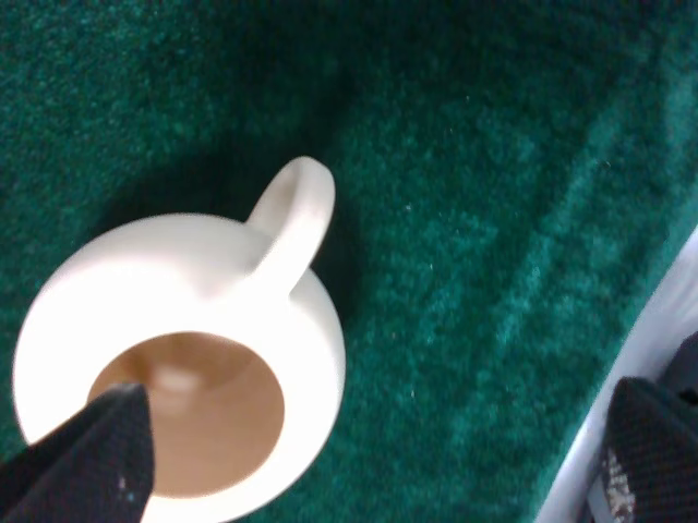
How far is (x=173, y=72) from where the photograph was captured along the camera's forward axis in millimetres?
175

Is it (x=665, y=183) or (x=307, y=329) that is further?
(x=665, y=183)

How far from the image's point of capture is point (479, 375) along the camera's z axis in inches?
8.58

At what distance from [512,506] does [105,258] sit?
0.553 ft

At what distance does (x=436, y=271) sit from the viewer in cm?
20.4

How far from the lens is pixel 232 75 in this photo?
7.00 inches

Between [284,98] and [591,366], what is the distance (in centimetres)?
13.5

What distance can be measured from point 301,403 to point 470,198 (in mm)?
85

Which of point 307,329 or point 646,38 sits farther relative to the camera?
point 646,38

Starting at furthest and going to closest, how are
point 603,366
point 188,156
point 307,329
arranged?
point 603,366
point 188,156
point 307,329

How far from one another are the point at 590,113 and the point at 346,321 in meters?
0.097

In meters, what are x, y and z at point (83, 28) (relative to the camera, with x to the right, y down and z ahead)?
(-0.068, -0.059, 0.168)

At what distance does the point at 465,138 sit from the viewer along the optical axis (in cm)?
19.4

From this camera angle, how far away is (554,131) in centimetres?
19.9

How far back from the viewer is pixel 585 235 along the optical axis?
21.1 cm

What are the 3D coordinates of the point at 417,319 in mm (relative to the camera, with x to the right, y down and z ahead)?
(20, 17, 208)

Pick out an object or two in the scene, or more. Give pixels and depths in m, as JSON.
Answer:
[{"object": "teapot", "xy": [219, 295], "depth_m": 0.137}]

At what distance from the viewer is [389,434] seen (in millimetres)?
218
